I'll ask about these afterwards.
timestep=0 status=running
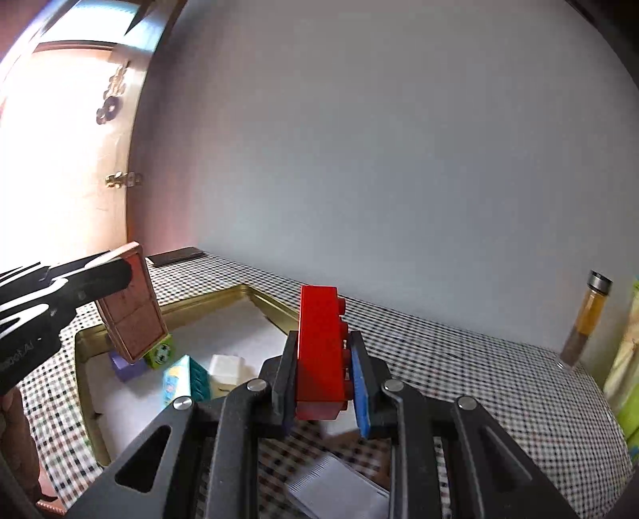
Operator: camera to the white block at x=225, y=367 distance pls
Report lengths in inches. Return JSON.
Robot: {"result_in": 9.1}
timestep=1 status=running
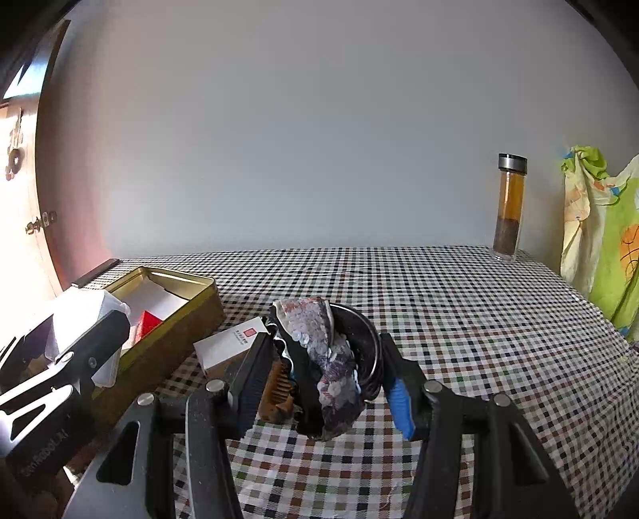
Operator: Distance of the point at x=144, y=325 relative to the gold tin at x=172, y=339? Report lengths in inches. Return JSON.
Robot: {"result_in": 1.7}
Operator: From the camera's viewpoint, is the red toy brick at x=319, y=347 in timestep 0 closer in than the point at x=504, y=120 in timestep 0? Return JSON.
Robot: {"result": true}
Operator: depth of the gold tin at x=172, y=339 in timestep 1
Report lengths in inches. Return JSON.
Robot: {"result_in": 7.9}
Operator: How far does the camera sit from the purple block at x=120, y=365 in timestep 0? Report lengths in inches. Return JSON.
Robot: {"result_in": 7.2}
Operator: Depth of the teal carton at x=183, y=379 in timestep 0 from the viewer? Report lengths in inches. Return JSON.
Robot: {"result_in": 7.0}
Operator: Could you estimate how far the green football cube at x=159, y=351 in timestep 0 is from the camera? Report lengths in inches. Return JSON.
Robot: {"result_in": 8.8}
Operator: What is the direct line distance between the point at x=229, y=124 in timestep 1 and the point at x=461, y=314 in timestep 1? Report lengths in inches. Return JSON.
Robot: {"result_in": 20.3}
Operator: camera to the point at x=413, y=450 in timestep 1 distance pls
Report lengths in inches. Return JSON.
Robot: {"result_in": 5.1}
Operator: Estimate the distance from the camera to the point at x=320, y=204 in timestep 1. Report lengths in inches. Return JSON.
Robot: {"result_in": 18.1}
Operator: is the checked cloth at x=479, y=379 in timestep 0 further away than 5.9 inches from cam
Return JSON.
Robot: {"result": true}
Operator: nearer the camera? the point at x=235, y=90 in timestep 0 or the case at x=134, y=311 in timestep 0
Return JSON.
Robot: {"result": "case at x=134, y=311 in timestep 0"}
